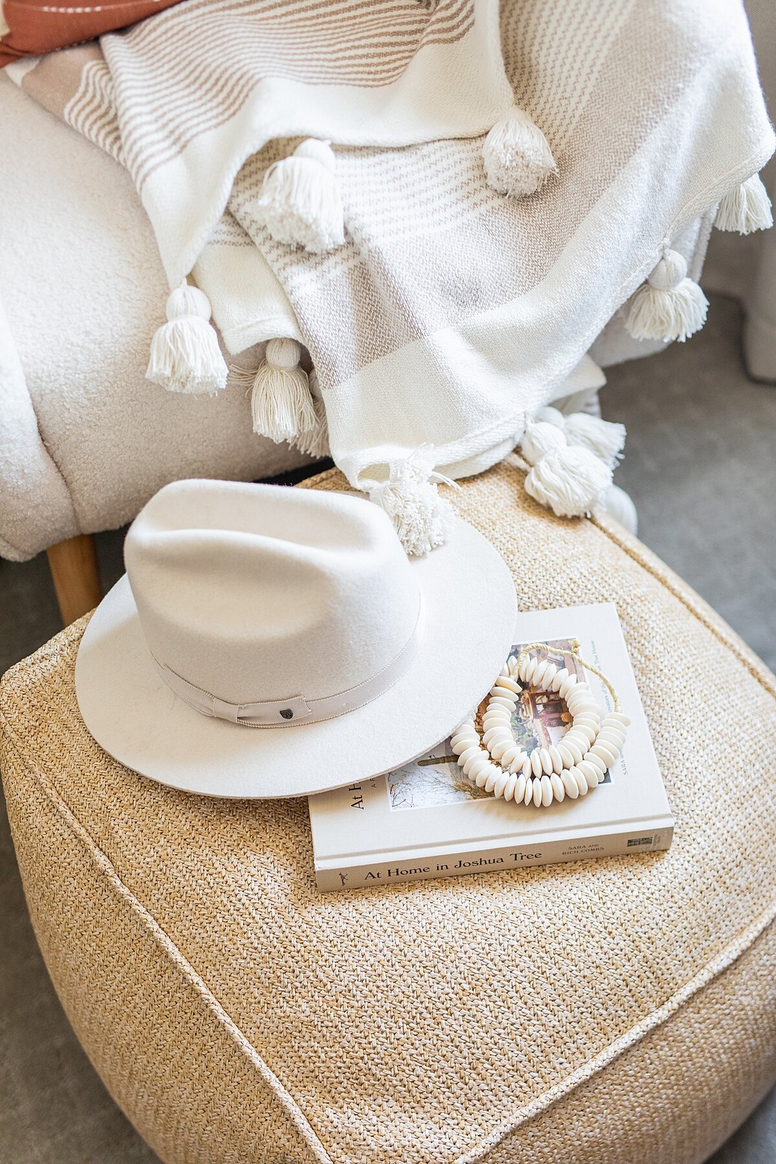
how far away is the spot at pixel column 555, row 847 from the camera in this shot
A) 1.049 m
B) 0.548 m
A)
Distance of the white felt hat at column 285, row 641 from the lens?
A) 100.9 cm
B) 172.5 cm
A)
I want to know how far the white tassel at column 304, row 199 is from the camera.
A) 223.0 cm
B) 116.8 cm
B)
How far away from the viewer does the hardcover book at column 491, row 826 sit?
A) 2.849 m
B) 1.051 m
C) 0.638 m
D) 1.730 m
B)
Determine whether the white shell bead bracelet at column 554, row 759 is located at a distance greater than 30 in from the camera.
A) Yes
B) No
A)
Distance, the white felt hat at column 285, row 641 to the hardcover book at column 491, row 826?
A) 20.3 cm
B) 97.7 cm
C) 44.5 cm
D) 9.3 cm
A)
